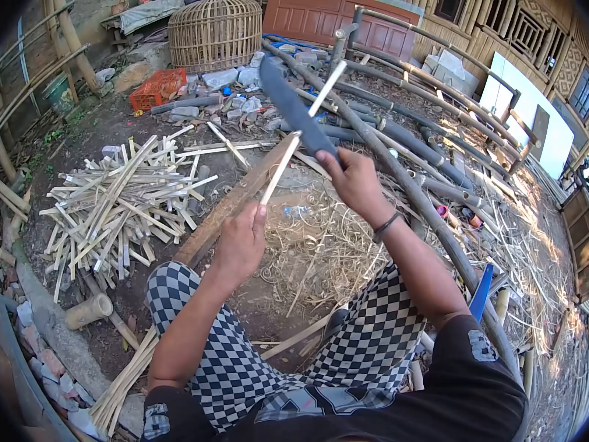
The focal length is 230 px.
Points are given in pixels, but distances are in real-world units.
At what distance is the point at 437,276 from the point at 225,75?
1.79 metres

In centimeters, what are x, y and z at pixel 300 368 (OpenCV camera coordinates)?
(1.5, 45.7, 59.4)

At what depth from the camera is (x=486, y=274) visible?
2.146 feet

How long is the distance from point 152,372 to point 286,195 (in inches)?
30.01

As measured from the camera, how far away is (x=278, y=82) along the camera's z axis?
1405 mm

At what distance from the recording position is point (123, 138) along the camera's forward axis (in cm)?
99.3

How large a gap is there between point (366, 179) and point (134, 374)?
807mm

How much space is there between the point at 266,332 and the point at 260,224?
473mm

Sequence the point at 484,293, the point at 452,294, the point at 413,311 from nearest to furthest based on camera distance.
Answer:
the point at 452,294, the point at 413,311, the point at 484,293

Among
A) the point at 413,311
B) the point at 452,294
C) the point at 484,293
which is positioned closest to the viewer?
the point at 452,294

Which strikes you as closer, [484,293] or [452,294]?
[452,294]

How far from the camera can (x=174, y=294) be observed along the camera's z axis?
13.93 inches

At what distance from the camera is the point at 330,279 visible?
0.74 meters

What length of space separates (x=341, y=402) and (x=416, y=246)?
10.70 inches

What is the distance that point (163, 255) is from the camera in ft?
2.45

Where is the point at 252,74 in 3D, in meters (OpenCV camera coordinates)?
(-0.322, -1.099, 1.425)

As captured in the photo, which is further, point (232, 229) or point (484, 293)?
point (484, 293)

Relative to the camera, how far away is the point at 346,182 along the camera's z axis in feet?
1.12

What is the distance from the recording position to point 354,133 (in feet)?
3.65

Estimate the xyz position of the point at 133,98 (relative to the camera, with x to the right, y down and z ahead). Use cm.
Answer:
(-111.9, -83.5, 108.8)

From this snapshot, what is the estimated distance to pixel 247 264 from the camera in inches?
12.40

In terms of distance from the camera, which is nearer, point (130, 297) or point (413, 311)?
point (413, 311)

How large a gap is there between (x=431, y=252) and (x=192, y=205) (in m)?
0.79
